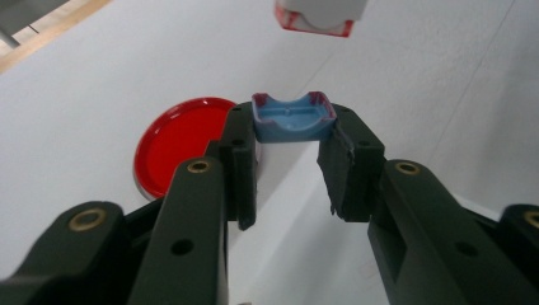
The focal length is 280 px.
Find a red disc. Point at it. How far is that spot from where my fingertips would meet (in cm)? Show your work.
Where the fingertips would meet: pixel (281, 140), depth ≈ 10.8 cm
Red disc: pixel (177, 136), depth ≈ 17.6 cm
Forward = object depth − fingertip depth = 17.6 − 10.8 = 6.8 cm
Right of the fingertips ≈ -6.3 cm
Down from the fingertips ≈ -0.6 cm
Distance = √(forward² + right² + down²) = √(6.8² + (-6.3)² + (-0.6)²) = 9.3 cm
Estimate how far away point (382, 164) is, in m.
0.08
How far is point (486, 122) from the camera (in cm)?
15.6
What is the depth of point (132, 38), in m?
0.28
